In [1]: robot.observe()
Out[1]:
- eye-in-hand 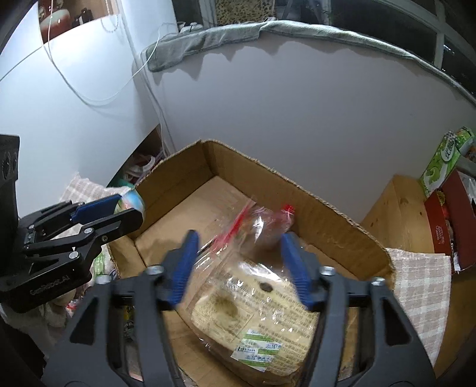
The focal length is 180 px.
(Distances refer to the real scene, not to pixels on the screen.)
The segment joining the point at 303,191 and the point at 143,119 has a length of 67.1 centimetres.
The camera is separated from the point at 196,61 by 44.8 centimetres.
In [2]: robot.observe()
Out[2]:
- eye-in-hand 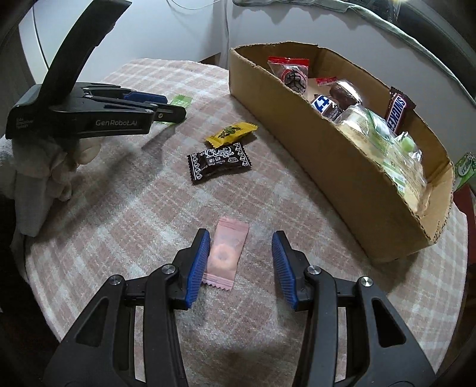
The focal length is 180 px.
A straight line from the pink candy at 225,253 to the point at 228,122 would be 13.0 centimetres long.
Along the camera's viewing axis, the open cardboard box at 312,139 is 12.2 centimetres out.
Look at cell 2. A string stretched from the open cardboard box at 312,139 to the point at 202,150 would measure 9.7 centimetres.
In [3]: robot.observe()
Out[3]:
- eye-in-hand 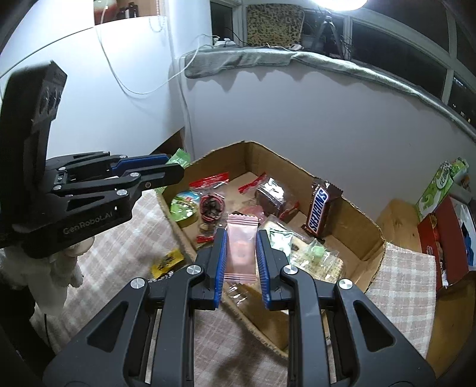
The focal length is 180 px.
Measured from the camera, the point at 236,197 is 28.5 centimetres away.
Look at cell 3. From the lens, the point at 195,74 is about 57.3 centimetres away.
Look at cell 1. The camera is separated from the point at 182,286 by 7.3 centimetres.
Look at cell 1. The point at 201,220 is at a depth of 21.9 centimetres.
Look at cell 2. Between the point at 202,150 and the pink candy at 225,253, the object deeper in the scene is the point at 202,150.
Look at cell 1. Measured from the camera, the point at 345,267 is 15.3 centimetres away.
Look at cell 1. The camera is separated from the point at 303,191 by 15.5 centimetres.
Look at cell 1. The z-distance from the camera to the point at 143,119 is 60.4 centimetres.
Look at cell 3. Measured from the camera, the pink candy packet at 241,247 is 12.0 centimetres away.
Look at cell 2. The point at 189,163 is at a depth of 15.3 centimetres.
